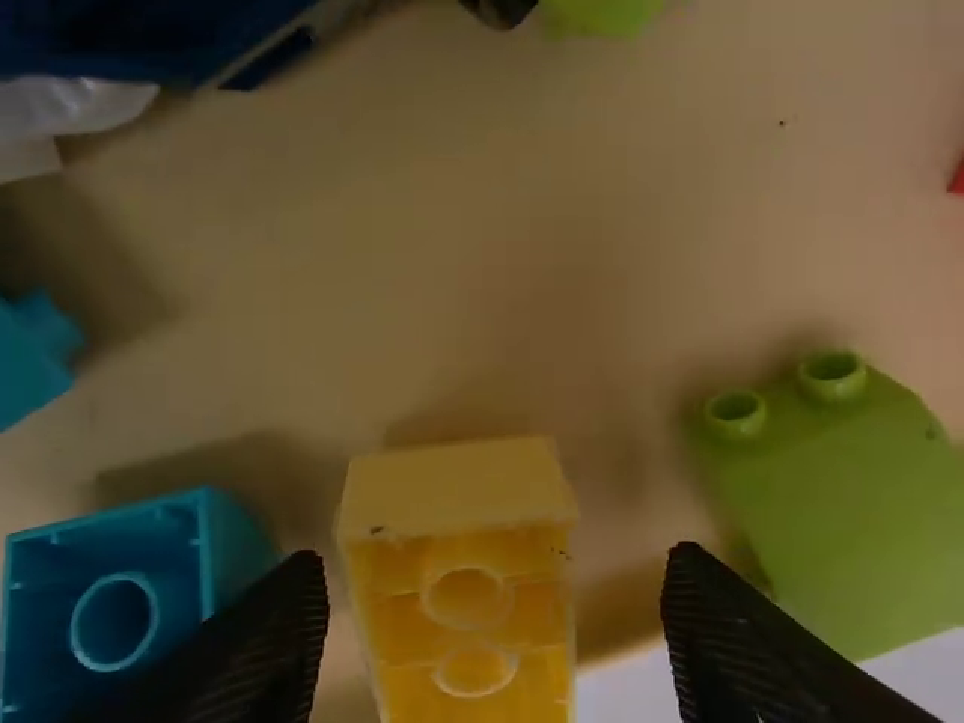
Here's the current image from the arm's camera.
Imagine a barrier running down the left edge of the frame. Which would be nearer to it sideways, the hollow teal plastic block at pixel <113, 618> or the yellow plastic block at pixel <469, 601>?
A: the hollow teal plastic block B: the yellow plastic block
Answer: A
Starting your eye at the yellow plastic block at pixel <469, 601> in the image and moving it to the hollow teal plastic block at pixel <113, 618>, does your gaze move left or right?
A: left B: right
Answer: A
